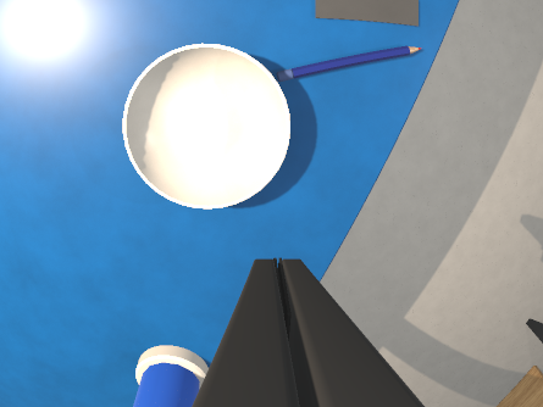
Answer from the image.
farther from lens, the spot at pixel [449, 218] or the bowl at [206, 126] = The spot at pixel [449, 218]
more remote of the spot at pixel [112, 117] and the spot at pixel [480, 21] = The spot at pixel [480, 21]
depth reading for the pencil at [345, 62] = 11.4 inches
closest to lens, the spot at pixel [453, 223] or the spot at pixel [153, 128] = The spot at pixel [153, 128]
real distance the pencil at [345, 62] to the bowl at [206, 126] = 5.1 inches
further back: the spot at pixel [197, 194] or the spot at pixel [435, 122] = The spot at pixel [435, 122]
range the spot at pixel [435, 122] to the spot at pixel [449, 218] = 14.0 inches
